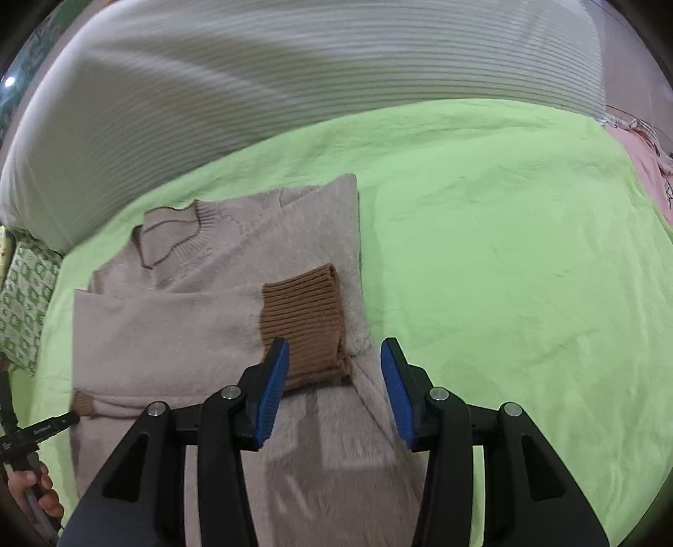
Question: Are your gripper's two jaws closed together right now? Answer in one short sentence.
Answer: No, there is a gap between the two jaws.

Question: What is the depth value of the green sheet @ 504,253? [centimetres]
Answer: The green sheet @ 504,253 has a depth from the camera of 17.8 centimetres.

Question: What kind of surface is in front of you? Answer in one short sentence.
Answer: It is a soft surface covered with a light green sheet.

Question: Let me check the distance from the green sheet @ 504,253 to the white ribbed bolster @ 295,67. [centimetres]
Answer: In the real scene, the green sheet @ 504,253 and the white ribbed bolster @ 295,67 are separated by 30.1 centimetres, point to point.

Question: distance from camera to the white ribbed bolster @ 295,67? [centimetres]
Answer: The estimated depth of the white ribbed bolster @ 295,67 from the camera is 23.2 centimetres.

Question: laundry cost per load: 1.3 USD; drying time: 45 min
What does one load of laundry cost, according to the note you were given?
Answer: 1.3 USD per load

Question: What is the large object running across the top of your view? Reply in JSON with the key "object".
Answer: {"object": "white striped pillow or bolster"}

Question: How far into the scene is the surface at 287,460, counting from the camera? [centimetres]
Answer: The image puts the surface at 287,460 at a depth of 14.3 centimetres.

